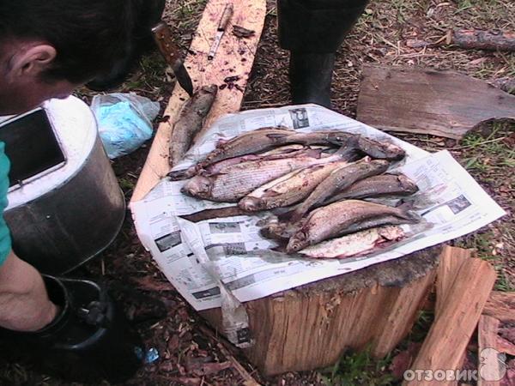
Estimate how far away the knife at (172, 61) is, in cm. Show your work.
Opposite edges: (157, 24), (191, 96)
True span across the line of sight: about 39.7 cm
Span in the image = sqrt((191 - 157)^2 + (96 - 24)^2) = 80 px
Focal length: about 570 px
Distance from the camera = focal length * true span / span in the image = 570 * 39.7 / 80 = 282.9 cm
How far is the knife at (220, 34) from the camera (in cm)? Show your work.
Opposite edges: (231, 3), (210, 59)
True span across the line of sight: about 34.4 cm
Span in the image = sqrt((231 - 210)^2 + (59 - 3)^2) = 60 px
Distance from the camera = focal length * true span / span in the image = 570 * 34.4 / 60 = 326.8 cm
